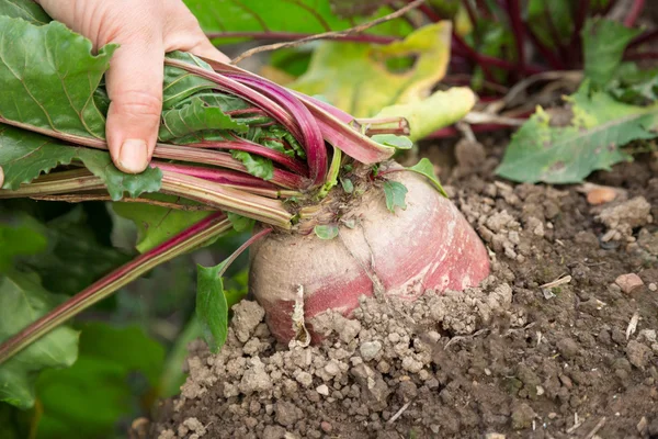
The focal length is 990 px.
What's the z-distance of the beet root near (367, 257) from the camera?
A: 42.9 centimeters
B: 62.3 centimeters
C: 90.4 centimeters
A
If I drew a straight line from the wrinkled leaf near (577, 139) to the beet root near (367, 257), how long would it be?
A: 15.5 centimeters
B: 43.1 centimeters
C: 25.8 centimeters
A
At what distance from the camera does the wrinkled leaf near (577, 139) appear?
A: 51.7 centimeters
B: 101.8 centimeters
A
